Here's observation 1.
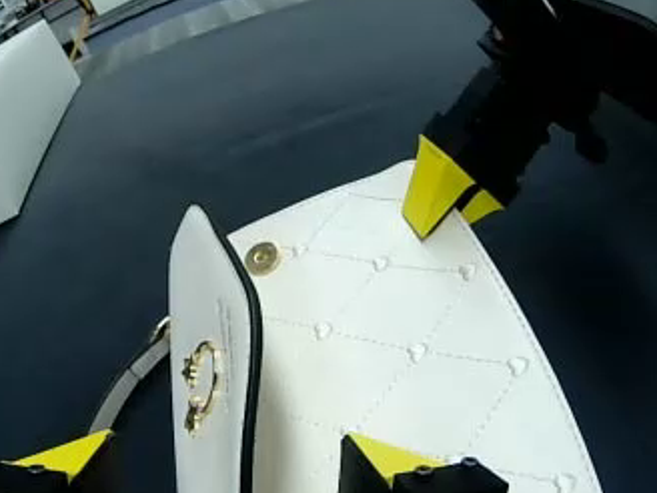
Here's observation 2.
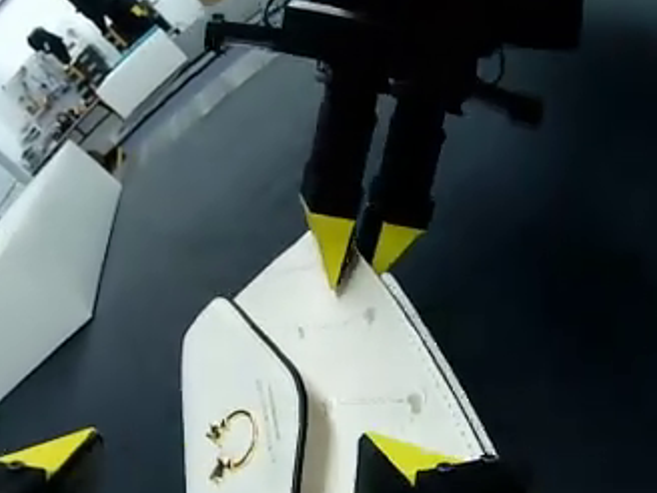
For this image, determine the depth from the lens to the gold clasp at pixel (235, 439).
172 millimeters

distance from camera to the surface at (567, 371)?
173 millimeters

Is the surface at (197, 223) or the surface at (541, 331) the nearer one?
The surface at (541, 331)

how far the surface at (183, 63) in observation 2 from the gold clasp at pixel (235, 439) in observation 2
1456 millimeters

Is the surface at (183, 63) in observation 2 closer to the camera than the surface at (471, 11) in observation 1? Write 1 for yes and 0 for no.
0

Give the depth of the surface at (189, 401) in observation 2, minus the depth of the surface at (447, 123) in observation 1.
29 millimeters

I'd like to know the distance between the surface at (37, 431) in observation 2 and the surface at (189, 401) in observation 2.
332 millimeters

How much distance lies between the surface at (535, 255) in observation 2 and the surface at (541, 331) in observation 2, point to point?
47 millimeters

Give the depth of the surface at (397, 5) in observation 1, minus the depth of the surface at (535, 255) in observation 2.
365 millimeters

